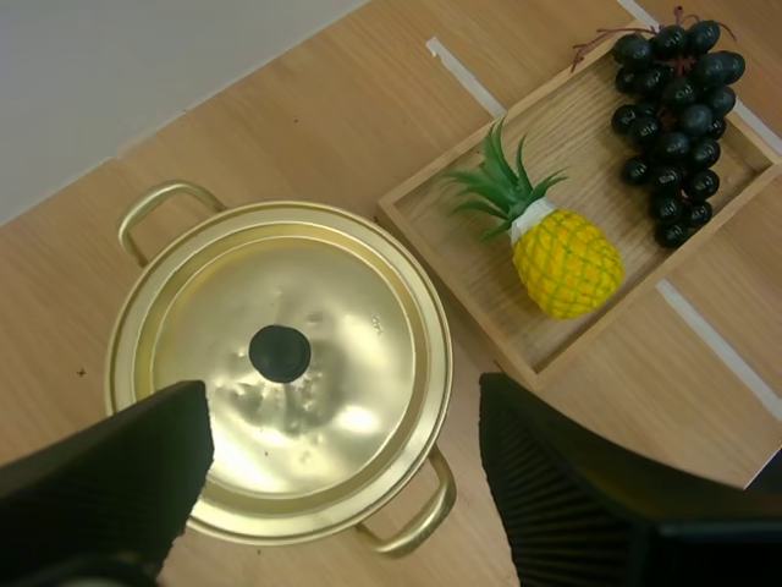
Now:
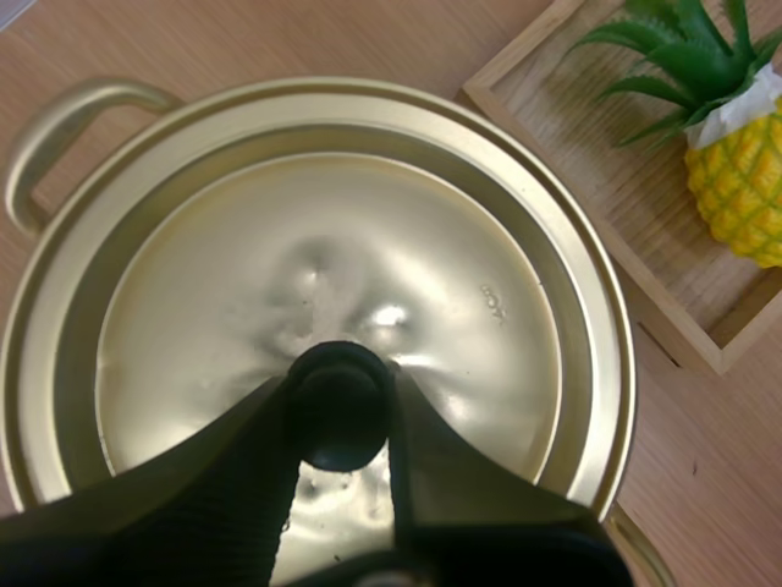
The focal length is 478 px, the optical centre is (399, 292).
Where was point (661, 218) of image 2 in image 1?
[507, 290]
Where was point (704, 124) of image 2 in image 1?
[511, 229]
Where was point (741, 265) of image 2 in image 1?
[561, 325]
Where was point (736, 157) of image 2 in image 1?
[525, 248]
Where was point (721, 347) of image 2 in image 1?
[537, 373]
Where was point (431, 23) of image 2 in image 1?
[368, 166]
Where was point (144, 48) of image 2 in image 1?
[196, 169]
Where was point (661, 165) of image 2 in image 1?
[507, 257]
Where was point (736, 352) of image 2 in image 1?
[546, 377]
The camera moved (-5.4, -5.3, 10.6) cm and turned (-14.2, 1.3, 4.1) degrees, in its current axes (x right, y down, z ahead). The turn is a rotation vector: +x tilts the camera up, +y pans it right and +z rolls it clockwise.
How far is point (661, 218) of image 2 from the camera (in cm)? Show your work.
Same point in image 1: (507, 290)
Lens distortion: small
Without the rotation = (507, 290) rotated by (14.2, -1.3, -4.1) degrees = (494, 162)
Disparity in x = 494 - 661 = -167 px
Pixels from centre = 494 - 399 = 95 px
Depth = (focal length * move right - pixels from centre * move ahead) / disparity = (478 * (-5.4) - 95 * 10.6) / (-167) = (-2581.2 - 1007) / (-167) = -3588.2 / (-167) = 21.5 cm
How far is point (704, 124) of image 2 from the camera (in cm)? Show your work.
Same point in image 1: (511, 229)
Lens distortion: small
Without the rotation = (511, 229) rotated by (14.2, -1.3, -4.1) degrees = (497, 94)
Disparity in x = 497 - 704 = -207 px
Pixels from centre = 497 - 399 = 98 px
Depth = (focal length * move right - pixels from centre * move ahead) / disparity = (478 * (-5.4) - 98 * 10.6) / (-207) = (-2581.2 - 1038.8) / (-207) = -3620 / (-207) = 17.5 cm
